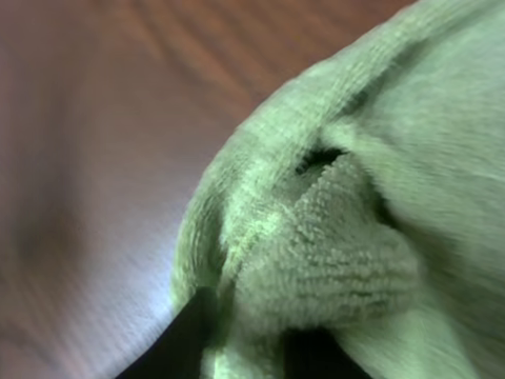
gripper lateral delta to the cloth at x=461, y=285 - 8 centimeters to the right
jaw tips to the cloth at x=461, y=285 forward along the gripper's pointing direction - 3 centimeters
